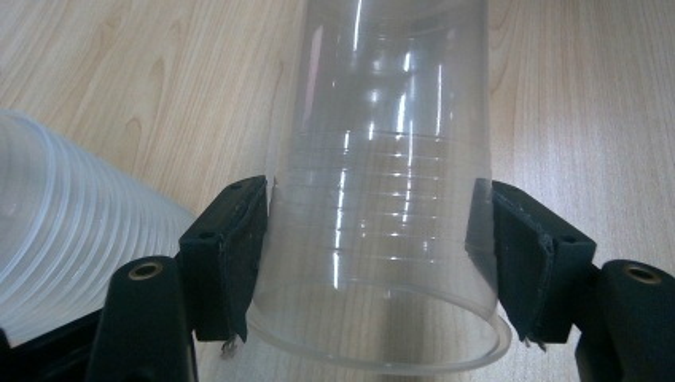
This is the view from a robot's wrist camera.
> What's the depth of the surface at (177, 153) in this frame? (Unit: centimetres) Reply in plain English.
The camera is 21.2 centimeters from the surface at (177, 153).
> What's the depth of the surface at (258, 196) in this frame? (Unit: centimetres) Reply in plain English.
The camera is 9.5 centimeters from the surface at (258, 196).
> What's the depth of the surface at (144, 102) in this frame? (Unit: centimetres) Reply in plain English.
The camera is 23.3 centimeters from the surface at (144, 102).
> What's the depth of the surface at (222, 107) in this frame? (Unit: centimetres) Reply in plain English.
The camera is 21.9 centimeters from the surface at (222, 107).
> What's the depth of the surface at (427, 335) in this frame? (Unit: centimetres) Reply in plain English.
The camera is 15.0 centimeters from the surface at (427, 335).
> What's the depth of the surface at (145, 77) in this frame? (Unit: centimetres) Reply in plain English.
The camera is 24.3 centimeters from the surface at (145, 77).
